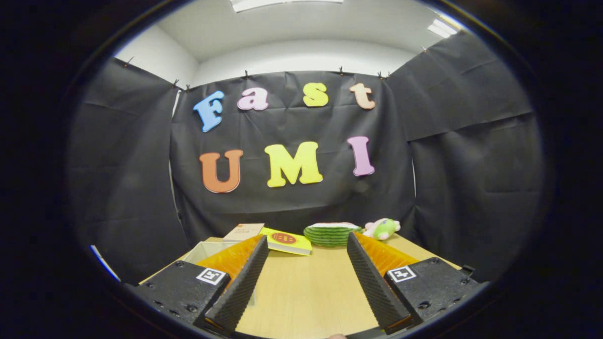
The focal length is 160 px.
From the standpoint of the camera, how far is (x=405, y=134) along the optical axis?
1.037m

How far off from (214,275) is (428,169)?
1.214 m

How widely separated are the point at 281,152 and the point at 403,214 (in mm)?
1032

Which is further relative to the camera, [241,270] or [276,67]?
[276,67]

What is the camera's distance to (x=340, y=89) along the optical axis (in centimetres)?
113.5

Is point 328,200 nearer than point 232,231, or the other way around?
point 232,231

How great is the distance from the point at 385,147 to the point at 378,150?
0.067 meters

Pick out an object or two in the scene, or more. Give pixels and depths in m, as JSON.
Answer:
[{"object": "table", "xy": [301, 288], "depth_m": 0.400}]

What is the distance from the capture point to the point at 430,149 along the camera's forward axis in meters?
0.817

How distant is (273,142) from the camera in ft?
3.560

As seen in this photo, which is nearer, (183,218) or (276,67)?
(183,218)

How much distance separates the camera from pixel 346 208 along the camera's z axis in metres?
1.024

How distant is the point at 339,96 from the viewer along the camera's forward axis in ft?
3.689

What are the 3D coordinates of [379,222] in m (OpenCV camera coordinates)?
(0.374, 0.292, 0.665)

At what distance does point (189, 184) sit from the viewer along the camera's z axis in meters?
0.989

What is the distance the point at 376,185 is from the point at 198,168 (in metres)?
1.305

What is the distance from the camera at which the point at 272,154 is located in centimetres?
107.2

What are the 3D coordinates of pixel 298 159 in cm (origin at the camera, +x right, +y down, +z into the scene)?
(-2.0, -7.4, 106.6)
